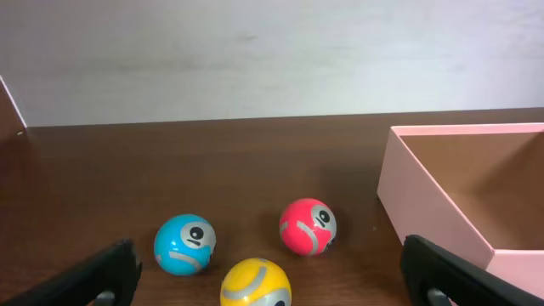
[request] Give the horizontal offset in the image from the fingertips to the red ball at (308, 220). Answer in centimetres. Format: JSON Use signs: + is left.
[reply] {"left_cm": -3.6}
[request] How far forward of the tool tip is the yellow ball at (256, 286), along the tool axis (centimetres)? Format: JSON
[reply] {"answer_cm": 7.2}
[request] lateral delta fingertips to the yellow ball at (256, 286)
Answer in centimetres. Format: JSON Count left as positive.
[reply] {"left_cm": 1.2}
